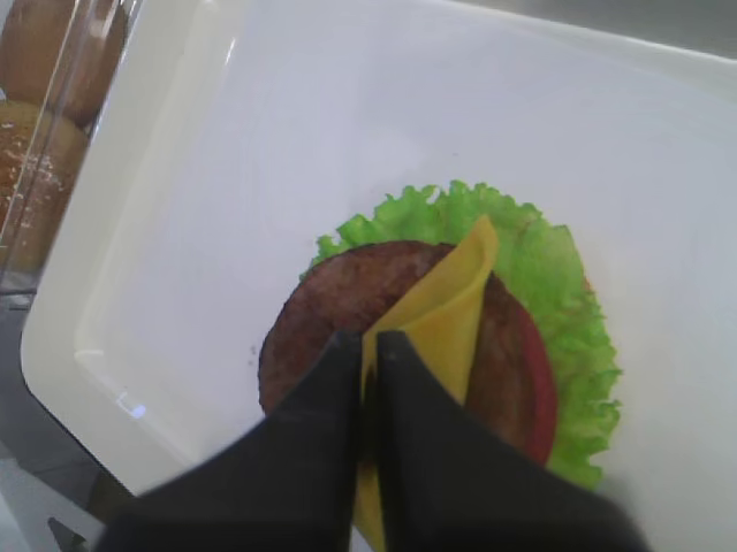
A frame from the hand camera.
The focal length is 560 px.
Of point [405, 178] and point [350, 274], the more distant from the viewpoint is point [405, 178].
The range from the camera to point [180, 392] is 0.269 metres.
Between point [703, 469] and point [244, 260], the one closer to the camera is point [703, 469].
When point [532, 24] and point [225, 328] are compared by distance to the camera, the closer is point [532, 24].
